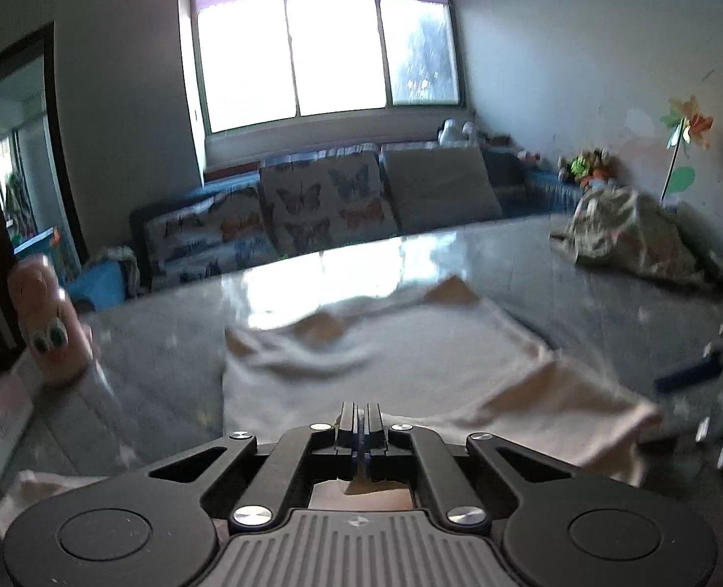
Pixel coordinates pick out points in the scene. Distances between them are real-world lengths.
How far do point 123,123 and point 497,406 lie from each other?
2.11 metres

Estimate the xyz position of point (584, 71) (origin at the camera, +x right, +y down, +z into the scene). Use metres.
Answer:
(1.255, -1.295, 1.487)

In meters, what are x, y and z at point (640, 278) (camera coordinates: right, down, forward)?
(0.405, -0.030, 0.416)

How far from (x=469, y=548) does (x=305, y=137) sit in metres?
2.65

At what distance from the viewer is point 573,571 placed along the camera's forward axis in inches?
1.44

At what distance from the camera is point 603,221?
0.49 meters

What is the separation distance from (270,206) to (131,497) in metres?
1.79

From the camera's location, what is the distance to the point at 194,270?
146.7 centimetres

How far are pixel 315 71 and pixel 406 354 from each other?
269.7 cm

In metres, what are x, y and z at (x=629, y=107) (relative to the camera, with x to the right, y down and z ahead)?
(1.365, -0.990, 1.302)

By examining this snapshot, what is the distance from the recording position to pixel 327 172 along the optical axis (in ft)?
5.71

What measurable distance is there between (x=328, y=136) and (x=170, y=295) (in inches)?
87.52

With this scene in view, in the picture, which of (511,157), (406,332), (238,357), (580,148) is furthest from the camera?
(511,157)

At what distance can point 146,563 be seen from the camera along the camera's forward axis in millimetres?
37

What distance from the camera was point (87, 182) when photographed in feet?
5.00

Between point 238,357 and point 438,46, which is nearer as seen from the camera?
point 238,357

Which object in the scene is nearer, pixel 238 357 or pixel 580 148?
pixel 238 357

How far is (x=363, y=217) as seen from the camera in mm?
1798

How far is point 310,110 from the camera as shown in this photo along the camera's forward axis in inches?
97.26

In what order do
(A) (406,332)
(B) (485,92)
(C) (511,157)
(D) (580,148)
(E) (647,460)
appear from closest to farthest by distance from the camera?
(E) (647,460)
(A) (406,332)
(D) (580,148)
(C) (511,157)
(B) (485,92)

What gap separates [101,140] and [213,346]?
1.89 meters

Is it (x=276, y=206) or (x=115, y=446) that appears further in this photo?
(x=276, y=206)

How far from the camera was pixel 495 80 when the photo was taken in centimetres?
227.0
